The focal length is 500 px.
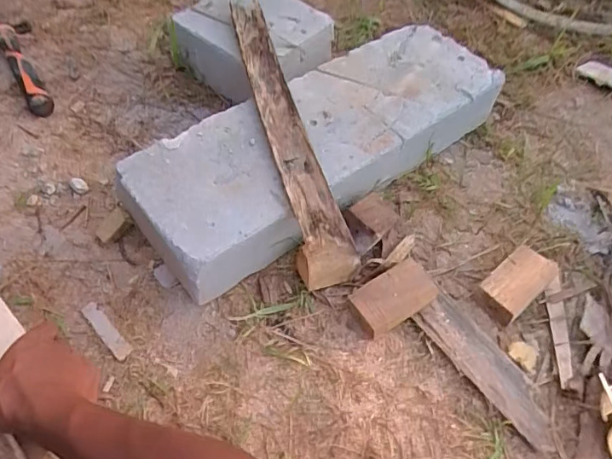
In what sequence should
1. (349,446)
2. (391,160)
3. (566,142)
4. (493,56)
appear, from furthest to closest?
(493,56) > (566,142) > (391,160) > (349,446)

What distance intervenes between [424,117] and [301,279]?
292mm

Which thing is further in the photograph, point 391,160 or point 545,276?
point 391,160

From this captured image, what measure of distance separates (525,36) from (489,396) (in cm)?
74.4

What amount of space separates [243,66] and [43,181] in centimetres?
35.1

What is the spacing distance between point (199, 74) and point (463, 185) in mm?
502

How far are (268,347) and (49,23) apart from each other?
2.665ft

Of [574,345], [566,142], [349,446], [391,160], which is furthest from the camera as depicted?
[566,142]

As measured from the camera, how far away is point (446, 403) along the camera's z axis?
59.0 centimetres

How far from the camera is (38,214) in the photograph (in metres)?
0.724

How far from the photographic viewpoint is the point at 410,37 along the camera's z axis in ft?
2.729

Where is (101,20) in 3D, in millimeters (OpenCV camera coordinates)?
(-409, -415, 998)

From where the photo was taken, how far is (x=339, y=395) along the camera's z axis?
1.944 ft

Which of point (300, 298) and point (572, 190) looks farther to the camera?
point (572, 190)

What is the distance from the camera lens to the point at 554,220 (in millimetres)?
746

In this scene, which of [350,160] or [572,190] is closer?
[350,160]

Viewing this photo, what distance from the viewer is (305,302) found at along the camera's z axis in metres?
0.661

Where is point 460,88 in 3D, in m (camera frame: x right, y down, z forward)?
(0.237, -0.216, 0.765)

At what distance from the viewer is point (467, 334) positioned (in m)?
0.636

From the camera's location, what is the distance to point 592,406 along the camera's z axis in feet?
1.910

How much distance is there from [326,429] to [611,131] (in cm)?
69.8

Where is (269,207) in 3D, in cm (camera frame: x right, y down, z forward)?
(-4.5, -2.7, 62.3)

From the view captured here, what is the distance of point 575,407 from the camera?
1.913 ft
